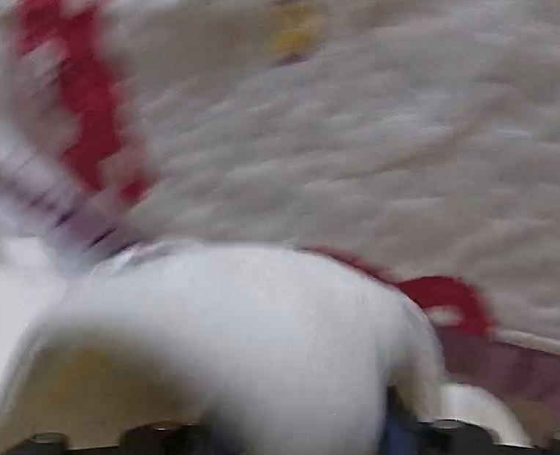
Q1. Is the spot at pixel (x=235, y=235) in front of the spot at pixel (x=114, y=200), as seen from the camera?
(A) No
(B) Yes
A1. (B)

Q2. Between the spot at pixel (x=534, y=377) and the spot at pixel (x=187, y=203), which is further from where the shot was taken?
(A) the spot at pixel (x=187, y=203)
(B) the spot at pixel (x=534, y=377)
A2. (A)

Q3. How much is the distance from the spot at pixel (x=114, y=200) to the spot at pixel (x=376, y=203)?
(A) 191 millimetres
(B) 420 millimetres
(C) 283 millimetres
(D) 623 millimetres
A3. (C)

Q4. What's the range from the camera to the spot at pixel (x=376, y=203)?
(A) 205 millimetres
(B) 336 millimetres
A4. (B)

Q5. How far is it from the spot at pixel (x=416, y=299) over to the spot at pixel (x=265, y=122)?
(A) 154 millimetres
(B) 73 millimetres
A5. (A)

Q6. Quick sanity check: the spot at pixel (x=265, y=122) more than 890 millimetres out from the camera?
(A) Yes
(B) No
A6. (B)

